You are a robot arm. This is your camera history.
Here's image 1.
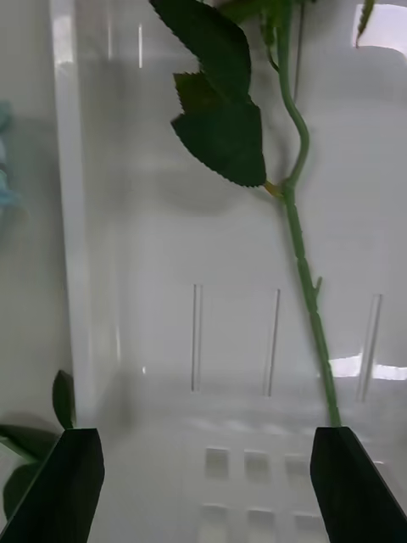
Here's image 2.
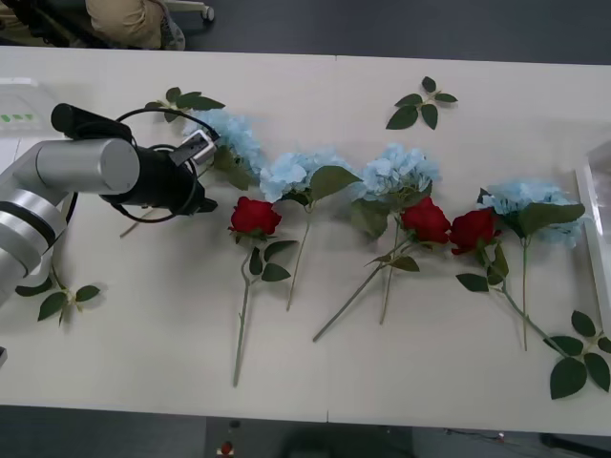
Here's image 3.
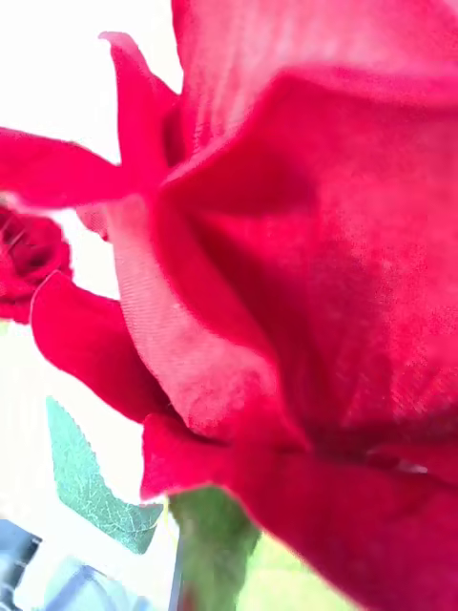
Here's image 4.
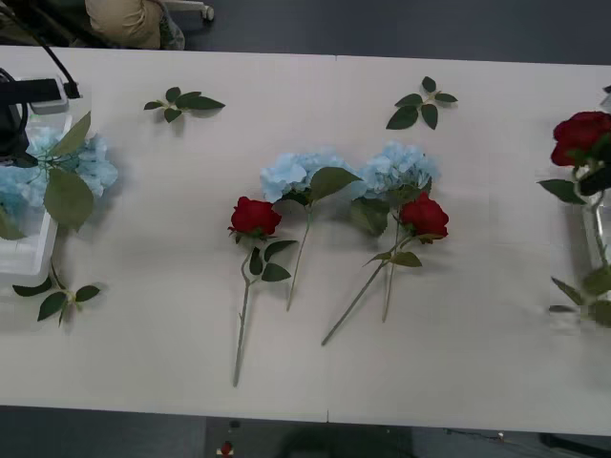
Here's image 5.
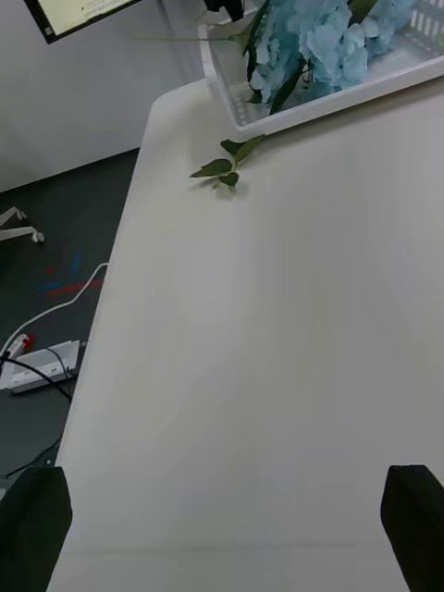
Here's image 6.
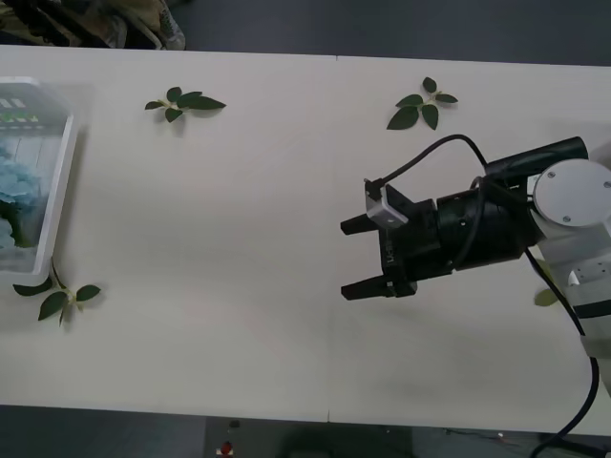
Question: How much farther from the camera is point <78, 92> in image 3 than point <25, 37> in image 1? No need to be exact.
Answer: 0.05m

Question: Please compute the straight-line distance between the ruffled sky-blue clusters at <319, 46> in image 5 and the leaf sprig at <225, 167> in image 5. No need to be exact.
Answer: 0.20m

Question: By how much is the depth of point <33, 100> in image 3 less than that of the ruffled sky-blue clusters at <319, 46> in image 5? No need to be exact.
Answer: 0.23m

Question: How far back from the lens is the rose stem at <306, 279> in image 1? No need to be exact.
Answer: 0.21m

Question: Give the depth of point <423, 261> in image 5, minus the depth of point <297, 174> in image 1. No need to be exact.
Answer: 0.14m

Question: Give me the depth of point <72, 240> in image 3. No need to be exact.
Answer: 0.27m

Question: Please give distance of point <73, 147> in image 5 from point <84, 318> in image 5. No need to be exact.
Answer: 1.46m

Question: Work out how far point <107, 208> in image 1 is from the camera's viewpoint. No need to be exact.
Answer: 0.20m

